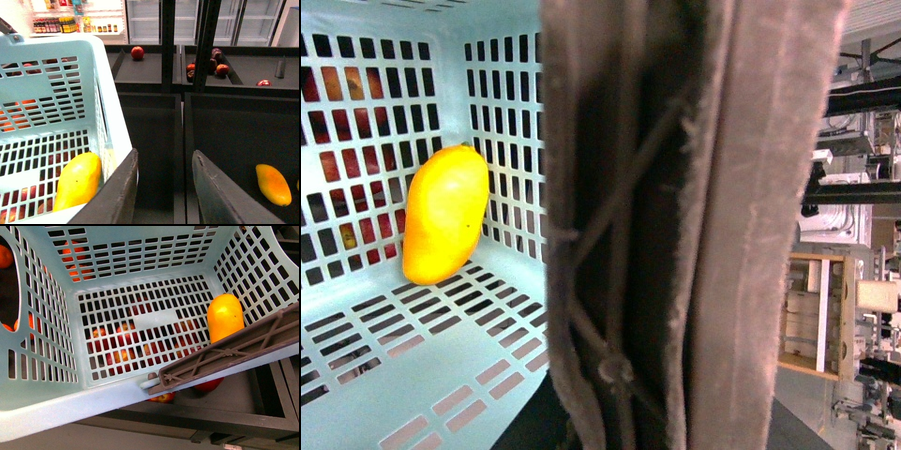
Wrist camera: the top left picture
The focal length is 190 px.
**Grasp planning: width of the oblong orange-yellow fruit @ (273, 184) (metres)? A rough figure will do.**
0.07 m

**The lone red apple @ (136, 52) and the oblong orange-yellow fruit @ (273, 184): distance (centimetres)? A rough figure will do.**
123 cm

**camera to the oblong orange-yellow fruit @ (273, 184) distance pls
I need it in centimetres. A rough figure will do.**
48 cm

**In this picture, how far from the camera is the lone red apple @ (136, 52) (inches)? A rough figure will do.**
56 in

